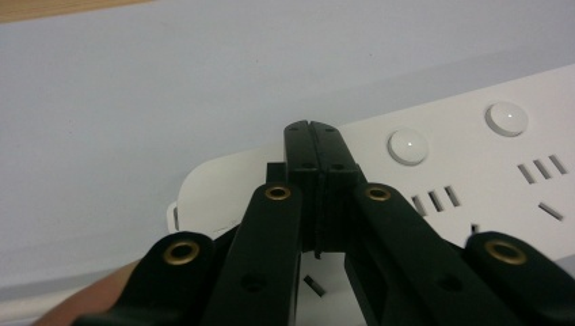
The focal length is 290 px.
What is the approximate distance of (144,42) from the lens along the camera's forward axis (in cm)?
18.5

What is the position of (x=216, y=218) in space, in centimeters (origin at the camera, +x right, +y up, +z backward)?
(-2.4, -1.9, -10.0)

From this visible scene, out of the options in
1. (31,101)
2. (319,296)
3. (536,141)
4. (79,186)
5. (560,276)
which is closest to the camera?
(560,276)

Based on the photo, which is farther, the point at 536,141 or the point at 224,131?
the point at 224,131

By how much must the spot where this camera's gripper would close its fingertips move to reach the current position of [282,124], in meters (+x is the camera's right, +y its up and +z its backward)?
(-0.012, 0.027, -0.042)

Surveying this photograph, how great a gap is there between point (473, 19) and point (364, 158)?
145 mm

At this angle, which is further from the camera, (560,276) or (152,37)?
(152,37)

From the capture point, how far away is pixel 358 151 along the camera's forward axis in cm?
11.0

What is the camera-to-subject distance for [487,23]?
0.18 meters

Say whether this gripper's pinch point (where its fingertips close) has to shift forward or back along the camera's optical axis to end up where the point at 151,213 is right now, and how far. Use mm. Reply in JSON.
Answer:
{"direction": "forward", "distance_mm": 23}

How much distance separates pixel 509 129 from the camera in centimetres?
10.9

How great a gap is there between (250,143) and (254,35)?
7.7 centimetres

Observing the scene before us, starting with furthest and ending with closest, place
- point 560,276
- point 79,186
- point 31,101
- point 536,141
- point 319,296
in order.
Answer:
point 31,101 > point 79,186 > point 536,141 > point 319,296 > point 560,276

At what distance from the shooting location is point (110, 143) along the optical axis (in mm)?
153

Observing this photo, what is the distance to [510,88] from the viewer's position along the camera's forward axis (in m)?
0.12

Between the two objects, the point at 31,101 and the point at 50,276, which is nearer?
the point at 50,276

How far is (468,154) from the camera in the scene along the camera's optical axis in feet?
0.35

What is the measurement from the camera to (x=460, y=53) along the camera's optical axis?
17.1 cm

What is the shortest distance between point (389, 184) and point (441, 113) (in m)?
0.04

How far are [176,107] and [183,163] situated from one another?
35 millimetres

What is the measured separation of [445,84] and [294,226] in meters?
0.14

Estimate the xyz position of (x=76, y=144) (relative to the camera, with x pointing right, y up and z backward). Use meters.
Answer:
(-0.110, 0.009, -0.153)

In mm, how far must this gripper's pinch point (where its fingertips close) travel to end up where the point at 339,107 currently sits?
61

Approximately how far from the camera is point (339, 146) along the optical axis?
3.52 inches

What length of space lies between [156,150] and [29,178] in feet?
0.21

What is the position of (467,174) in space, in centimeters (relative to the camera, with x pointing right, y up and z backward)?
(6.5, -0.4, -10.4)

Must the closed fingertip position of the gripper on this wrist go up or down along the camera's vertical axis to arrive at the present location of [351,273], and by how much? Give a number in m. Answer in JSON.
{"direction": "down", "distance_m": 0.023}
